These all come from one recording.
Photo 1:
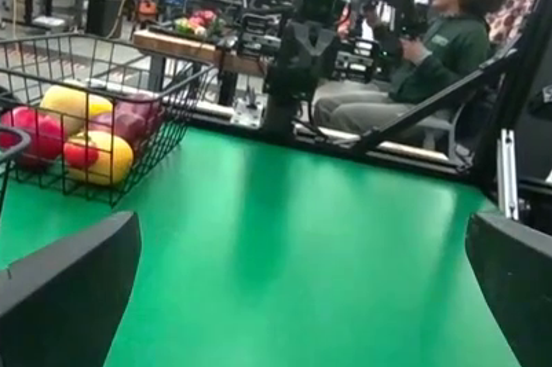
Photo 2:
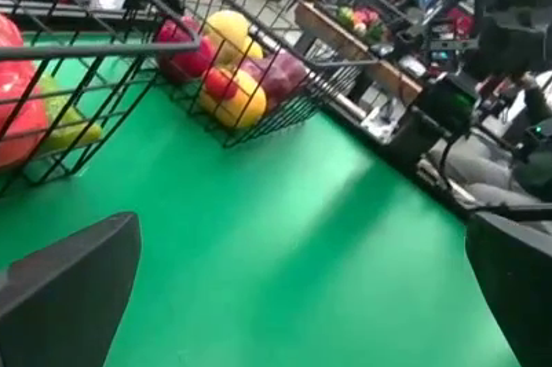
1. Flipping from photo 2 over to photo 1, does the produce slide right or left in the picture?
left
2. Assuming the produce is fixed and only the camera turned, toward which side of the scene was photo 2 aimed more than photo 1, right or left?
left
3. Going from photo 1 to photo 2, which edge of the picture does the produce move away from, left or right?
left
